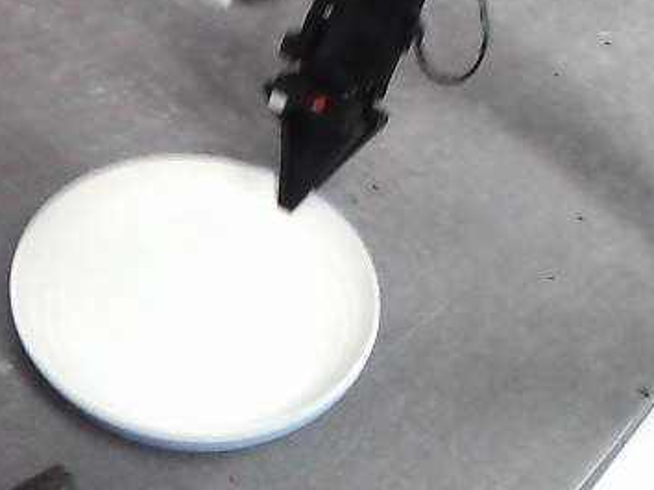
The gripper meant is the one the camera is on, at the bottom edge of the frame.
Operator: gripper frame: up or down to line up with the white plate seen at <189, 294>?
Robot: down
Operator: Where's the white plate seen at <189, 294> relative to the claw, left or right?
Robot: left
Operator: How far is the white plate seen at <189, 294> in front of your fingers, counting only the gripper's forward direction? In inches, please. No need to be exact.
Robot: 16 in
